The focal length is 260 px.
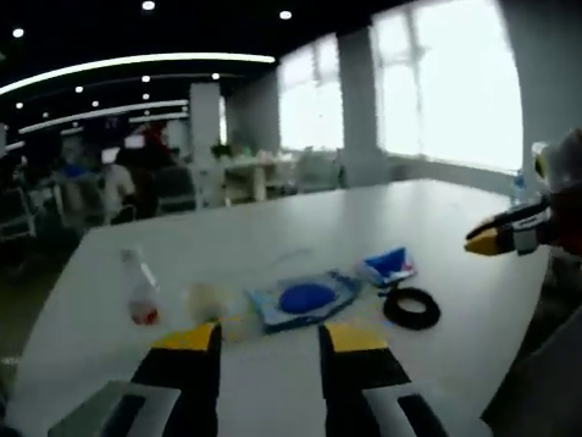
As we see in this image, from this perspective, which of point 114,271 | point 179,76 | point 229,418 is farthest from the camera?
point 179,76

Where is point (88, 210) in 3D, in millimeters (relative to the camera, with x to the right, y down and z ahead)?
(-1941, -75, 1937)

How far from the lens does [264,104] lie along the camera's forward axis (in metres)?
5.041

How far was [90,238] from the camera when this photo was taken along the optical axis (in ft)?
2.541

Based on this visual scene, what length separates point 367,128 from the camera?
9.811 ft

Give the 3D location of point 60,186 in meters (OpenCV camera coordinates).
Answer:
(-3.028, -0.430, 2.391)

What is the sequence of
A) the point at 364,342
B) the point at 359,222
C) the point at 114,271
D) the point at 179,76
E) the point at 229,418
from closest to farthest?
1. the point at 364,342
2. the point at 229,418
3. the point at 114,271
4. the point at 359,222
5. the point at 179,76

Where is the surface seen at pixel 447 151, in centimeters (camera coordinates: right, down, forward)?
(153.8, -63.6, 213.9)

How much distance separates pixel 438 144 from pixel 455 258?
6.817ft

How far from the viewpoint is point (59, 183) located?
2.365m

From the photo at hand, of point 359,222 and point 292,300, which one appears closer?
point 292,300

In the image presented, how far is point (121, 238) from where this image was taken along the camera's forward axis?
2.561 feet

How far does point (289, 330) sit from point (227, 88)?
6653 mm

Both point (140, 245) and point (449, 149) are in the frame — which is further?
point (449, 149)

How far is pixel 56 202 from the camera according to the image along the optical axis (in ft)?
7.828

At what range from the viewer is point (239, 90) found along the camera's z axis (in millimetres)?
5868

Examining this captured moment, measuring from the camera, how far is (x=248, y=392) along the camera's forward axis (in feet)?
0.890

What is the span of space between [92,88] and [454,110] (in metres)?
5.961

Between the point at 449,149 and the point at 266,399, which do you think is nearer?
the point at 266,399

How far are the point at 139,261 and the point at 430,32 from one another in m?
3.007

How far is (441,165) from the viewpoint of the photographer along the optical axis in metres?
2.178

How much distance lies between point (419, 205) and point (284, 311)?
98.6 cm

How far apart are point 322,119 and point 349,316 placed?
3.685 metres
